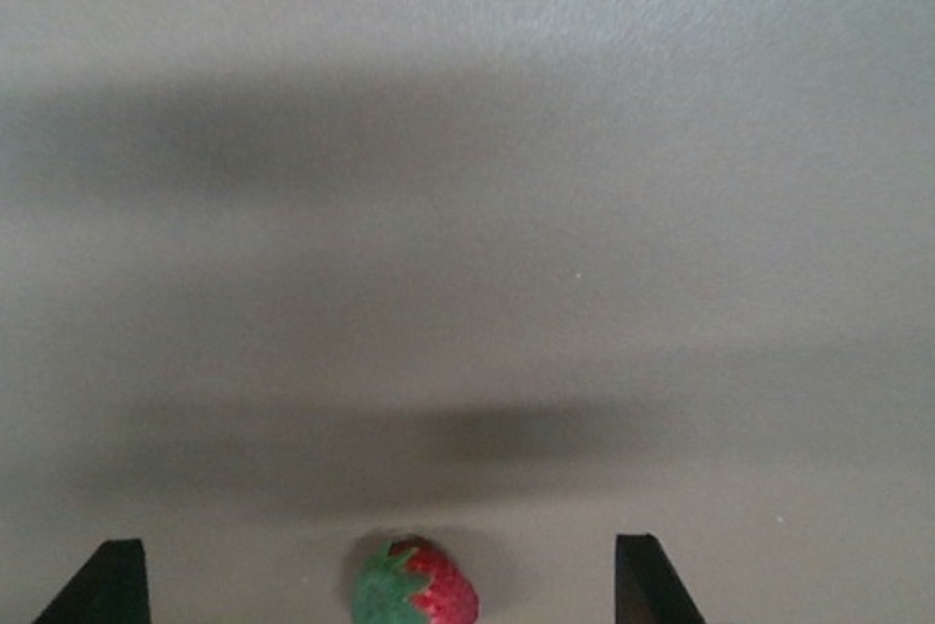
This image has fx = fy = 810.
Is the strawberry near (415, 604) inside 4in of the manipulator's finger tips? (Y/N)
Y

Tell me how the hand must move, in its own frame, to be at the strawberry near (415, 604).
0.2in right, 1.5in down, 1.9in forward

